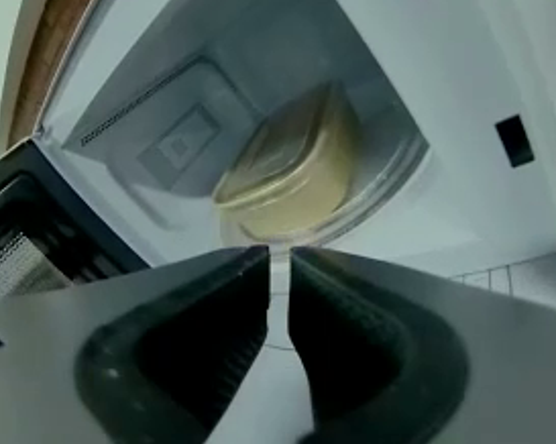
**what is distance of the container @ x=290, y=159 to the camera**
It's 0.218 m away.

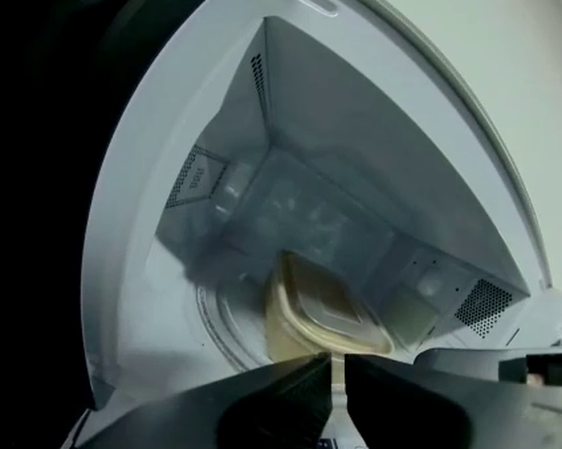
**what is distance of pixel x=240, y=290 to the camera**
It's 0.211 m away.

